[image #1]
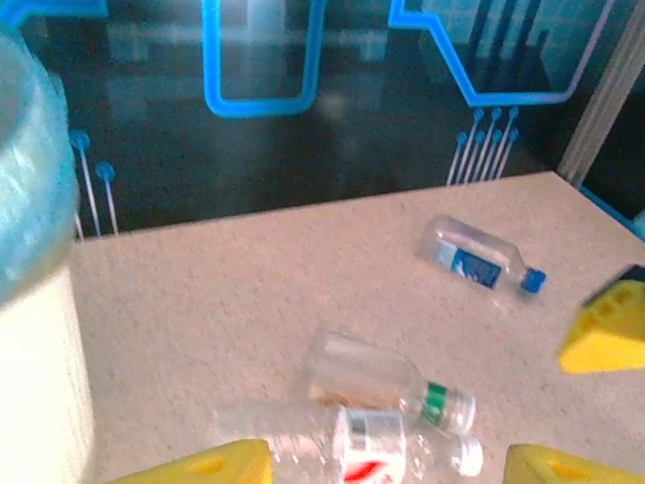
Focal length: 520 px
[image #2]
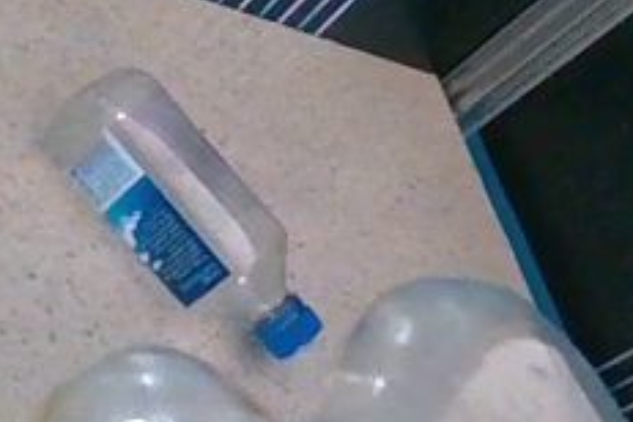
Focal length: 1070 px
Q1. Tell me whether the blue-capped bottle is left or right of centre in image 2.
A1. Left

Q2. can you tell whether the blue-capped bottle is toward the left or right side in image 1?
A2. Right

